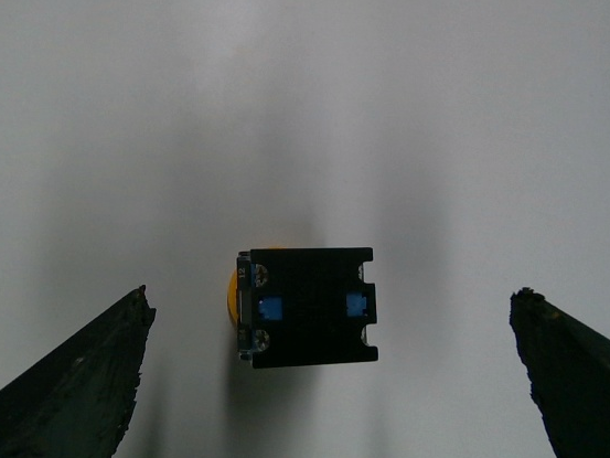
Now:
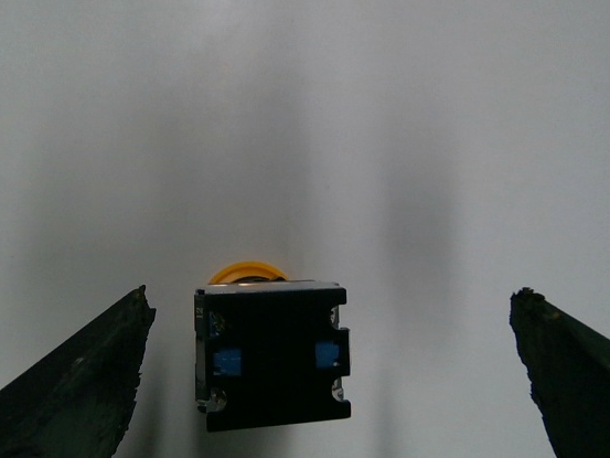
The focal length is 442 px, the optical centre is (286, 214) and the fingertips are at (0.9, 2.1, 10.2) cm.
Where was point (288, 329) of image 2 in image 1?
[322, 281]
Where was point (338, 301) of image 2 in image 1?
[365, 258]
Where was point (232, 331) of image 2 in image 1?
[274, 282]
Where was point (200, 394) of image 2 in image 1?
[242, 344]
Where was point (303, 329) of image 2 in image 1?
[336, 281]
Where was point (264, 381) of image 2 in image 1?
[302, 326]
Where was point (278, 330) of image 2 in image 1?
[314, 282]
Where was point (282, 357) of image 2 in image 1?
[318, 305]
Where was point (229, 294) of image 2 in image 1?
[272, 249]
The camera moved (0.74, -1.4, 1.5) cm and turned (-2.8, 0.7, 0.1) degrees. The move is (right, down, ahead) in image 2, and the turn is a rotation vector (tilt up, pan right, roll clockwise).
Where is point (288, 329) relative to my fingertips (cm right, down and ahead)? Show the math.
Same point in image 1: (322, 281)
Lens distortion: small
With the camera's turn undone = (322, 281) rotated by (2.8, -0.7, -0.1) degrees = (316, 259)
Parallax in y = 259 - 329 = -70 px
Pixels from centre = 259 - 214 = 45 px
Depth = (focal length · move down - pixels from centre · move ahead) / parallax = (442 · (-1.4) - 45 · 1.5) / (-70) = (-618.8 - 67.5) / (-70) = -686.3 / (-70) = 9.8 cm
Right of the camera = (x - centre x) · depth / focal length = (288 - 286) · 9.8 / 442 = 0.0 cm
Down from the camera = (y - centre y) · depth / focal length = (329 - 214) · 9.8 / 442 = 2.5 cm
Offset = (right, down, depth) - fingertips = (0.0, 2.5, 9.8) - (0.9, 2.1, 10.2) = (-0.9, 0.4, -0.4) cm
Between the fingers? yes
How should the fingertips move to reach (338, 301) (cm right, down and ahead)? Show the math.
Same point in image 1: (365, 258)
Lens distortion: small
With the camera's turn undone = (365, 258) rotated by (2.8, -0.7, -0.1) degrees = (359, 236)
Parallax in y = 236 - 301 = -65 px
Pixels from centre = 236 - 214 = 22 px
Depth = (focal length · move down - pixels from centre · move ahead) / parallax = (442 · (-1.4) - 22 · 1.5) / (-65) = (-618.8 - 33) / (-65) = -651.8 / (-65) = 10.0 cm
Right of the camera = (x - centre x) · depth / focal length = (338 - 286) · 10.0 / 442 = 1.2 cm
Down from the camera = (y - centre y) · depth / focal length = (301 - 214) · 10.0 / 442 = 2.0 cm
Offset = (right, down, depth) - fingertips = (1.2, 2.0, 10.0) - (0.9, 2.1, 10.2) = (0.3, -0.1, -0.2) cm
Between the fingers? yes
